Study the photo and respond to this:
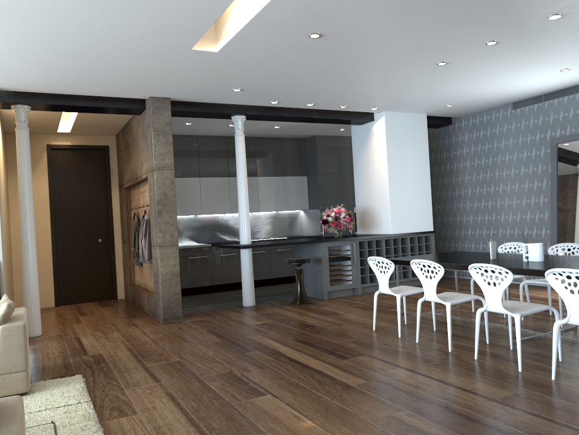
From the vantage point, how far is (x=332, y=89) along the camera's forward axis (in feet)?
22.3

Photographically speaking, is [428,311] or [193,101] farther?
[193,101]

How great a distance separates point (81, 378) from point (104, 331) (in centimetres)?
209

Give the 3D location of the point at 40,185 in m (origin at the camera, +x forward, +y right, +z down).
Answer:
(8.61, -4.27, -0.55)

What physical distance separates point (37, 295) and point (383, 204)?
5404 millimetres

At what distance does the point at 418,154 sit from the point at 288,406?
622cm

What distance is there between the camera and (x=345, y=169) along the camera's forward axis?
1072cm

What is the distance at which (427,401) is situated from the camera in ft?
11.1

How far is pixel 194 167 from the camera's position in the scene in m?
9.62

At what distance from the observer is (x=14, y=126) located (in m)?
7.96

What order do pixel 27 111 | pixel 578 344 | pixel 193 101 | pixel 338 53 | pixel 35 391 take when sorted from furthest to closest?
pixel 193 101, pixel 27 111, pixel 338 53, pixel 578 344, pixel 35 391

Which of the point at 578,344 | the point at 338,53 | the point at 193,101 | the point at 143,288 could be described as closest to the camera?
the point at 578,344

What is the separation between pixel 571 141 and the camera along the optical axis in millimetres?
7396

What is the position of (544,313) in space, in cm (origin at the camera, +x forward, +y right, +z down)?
(592, 301, 113)

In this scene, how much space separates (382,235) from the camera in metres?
8.29

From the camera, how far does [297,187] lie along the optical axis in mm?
10636

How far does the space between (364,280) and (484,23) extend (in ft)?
15.3

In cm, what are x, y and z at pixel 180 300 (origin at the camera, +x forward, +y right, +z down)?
(671, -146, 111)

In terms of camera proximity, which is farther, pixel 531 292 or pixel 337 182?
pixel 337 182

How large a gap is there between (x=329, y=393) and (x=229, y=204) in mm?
6627

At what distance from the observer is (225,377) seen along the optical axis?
4.16 metres

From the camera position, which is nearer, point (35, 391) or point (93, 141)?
point (35, 391)

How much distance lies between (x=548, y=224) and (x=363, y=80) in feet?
12.7
